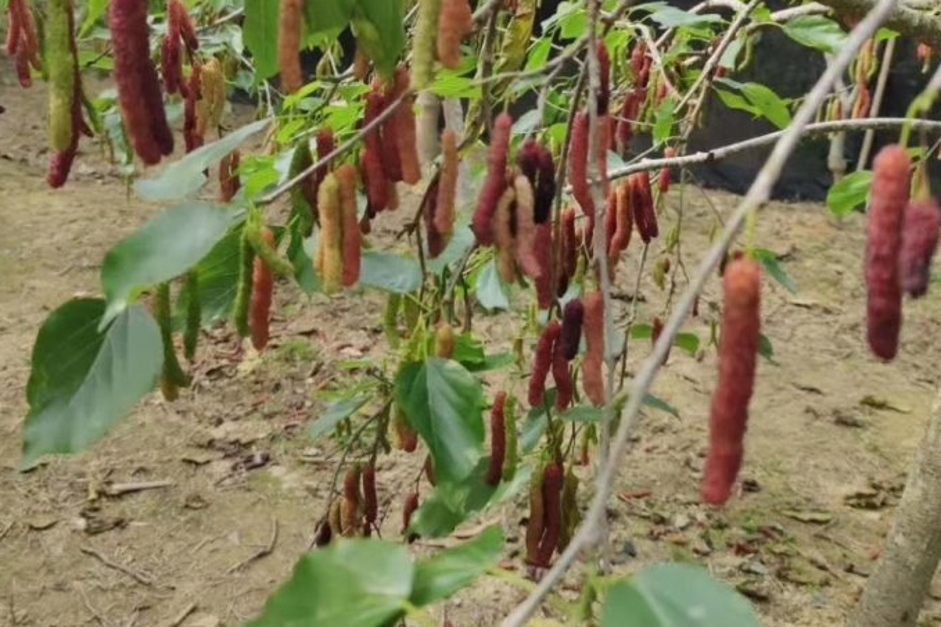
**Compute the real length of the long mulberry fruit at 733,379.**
About 9.0 centimeters.

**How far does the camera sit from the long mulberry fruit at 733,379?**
About 42.4 centimeters.

